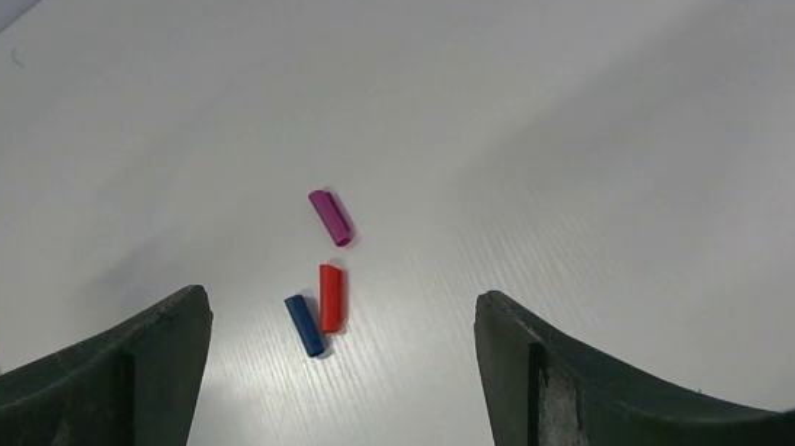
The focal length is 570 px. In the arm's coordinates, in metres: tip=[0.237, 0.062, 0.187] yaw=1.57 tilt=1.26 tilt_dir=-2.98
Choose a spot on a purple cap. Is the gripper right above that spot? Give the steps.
Purple cap: pixel (333, 220)
Going straight down, the gripper lands at: (503, 366)
Gap right in the image ≈ -0.098 m
Gap up in the image ≈ 0.094 m
Image right, in the arm's axes = (cos(yaw), sin(yaw)) = (cos(1.57), sin(1.57)) = (0.001, 1.000)
Image up, in the arm's axes = (-sin(yaw), cos(yaw)) = (-1.000, 0.001)
Move = gap right · image right + gap up · image up = -0.098 · (0.001, 1.000) + 0.094 · (-1.000, 0.001) = (-0.094, -0.098) m
New position = tip + move = (0.237, 0.062) + (-0.094, -0.098) = (0.143, -0.036) m
Length of the move = √((-0.094)² + (-0.098)²) = 0.136 m
Lined up (within 0.02 m)? 0.136 ≥ 0.02, so no
